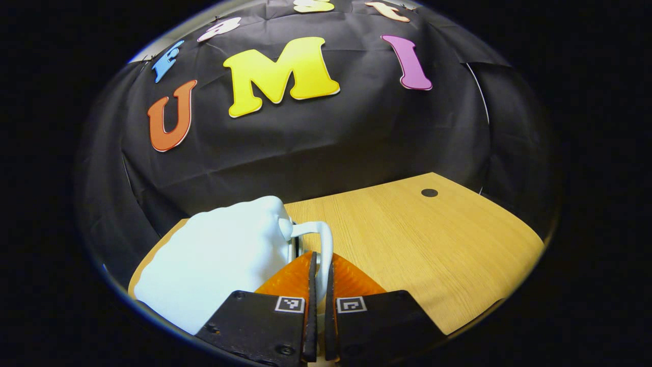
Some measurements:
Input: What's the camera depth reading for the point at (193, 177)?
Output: Maybe 0.445 m.
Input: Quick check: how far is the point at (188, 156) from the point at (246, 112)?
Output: About 0.288 m.
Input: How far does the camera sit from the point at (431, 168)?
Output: It's about 0.518 m away.
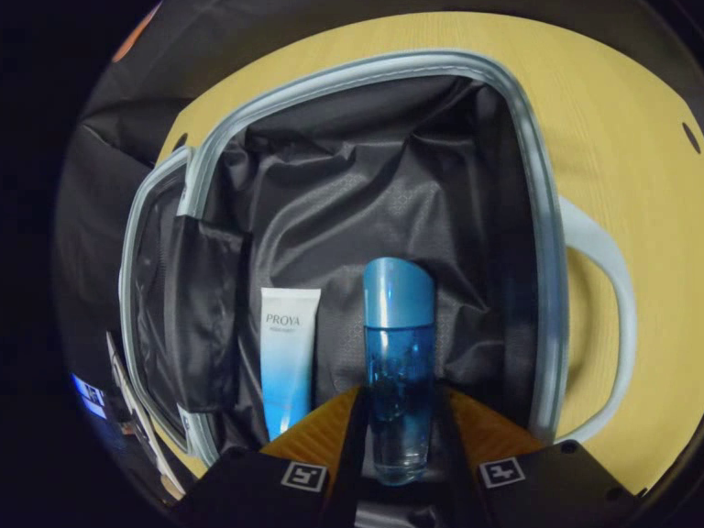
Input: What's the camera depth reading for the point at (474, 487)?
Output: Maybe 0.052 m.
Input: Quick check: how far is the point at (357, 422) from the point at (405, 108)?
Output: About 0.182 m.
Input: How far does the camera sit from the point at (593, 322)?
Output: It's about 0.149 m away.
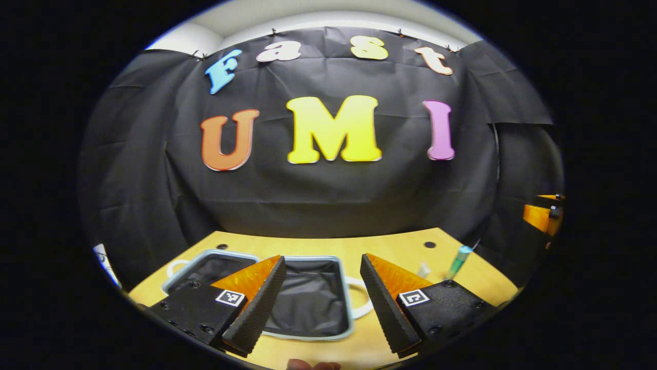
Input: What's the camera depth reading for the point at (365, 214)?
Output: Maybe 0.604 m.
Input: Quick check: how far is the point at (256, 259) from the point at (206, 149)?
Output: About 0.606 m.
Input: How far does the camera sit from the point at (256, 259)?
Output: It's about 0.384 m away.
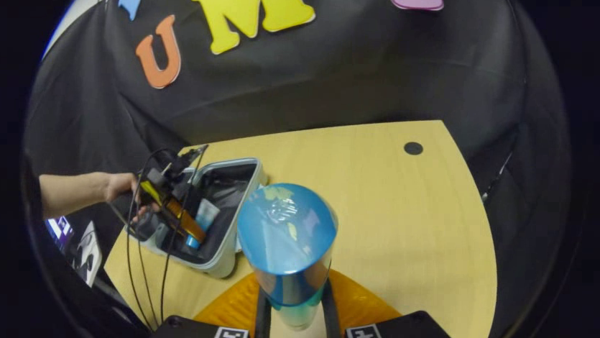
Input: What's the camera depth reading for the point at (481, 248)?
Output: Maybe 0.333 m.
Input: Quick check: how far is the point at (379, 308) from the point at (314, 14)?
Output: About 0.703 m.
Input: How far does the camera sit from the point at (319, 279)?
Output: It's about 0.078 m away.
